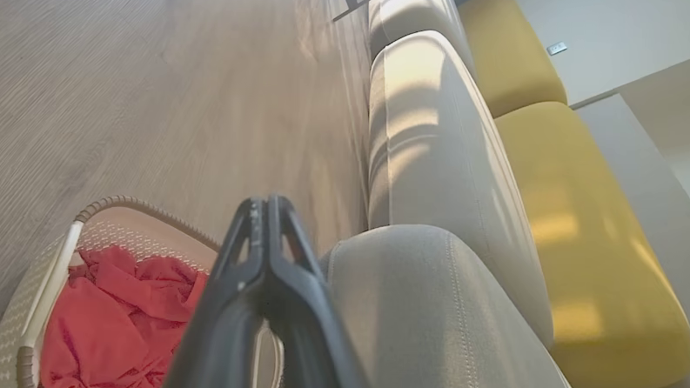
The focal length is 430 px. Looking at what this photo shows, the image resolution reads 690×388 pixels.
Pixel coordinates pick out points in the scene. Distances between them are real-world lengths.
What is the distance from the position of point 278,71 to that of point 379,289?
0.697 m

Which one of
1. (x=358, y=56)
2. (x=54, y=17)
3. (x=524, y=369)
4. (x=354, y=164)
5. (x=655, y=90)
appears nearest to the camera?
(x=54, y=17)

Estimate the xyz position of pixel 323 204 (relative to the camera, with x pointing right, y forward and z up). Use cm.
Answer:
(-6.0, 111.9, -2.7)

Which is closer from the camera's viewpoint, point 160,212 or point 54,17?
point 160,212

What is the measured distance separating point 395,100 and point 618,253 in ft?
2.861

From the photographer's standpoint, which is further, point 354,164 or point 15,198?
point 354,164

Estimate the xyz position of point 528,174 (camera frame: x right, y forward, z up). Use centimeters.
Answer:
(74.5, 188.1, 8.8)

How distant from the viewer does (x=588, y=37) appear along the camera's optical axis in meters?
2.800

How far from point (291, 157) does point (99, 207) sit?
2.274 ft

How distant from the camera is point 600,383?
148.3 centimetres

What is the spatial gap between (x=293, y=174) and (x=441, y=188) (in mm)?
403

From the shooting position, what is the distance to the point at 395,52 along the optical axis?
1782 millimetres

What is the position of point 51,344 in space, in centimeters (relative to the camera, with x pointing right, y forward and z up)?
(-28.3, 38.1, -14.9)

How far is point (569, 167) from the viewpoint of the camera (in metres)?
1.833

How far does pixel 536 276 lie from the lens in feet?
4.004

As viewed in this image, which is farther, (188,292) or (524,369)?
(524,369)

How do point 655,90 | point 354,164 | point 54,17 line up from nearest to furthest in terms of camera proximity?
point 54,17 → point 354,164 → point 655,90

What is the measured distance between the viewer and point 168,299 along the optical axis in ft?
1.665

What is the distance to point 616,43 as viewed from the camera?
8.710ft

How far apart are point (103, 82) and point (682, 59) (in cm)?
279.7

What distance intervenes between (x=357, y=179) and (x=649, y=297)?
92.9cm

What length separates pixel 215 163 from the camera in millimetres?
794

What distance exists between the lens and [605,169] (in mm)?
1851
